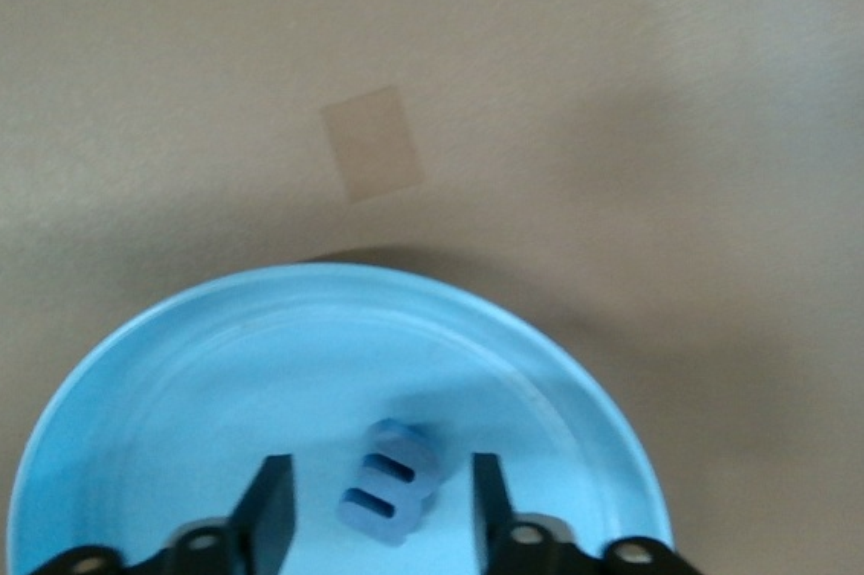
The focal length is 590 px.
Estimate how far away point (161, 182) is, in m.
0.182
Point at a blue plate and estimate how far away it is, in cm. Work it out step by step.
Location: (254, 365)
Endpoints: (29, 442), (637, 442)
Size in the image = 637 - 29 = 608 px
Real size ≈ 17.3 cm
Depth = focal length · real size / size in the image = 590 · 17.3 / 608 = 16.8 cm
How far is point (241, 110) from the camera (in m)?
0.178
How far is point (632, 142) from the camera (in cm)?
17.4
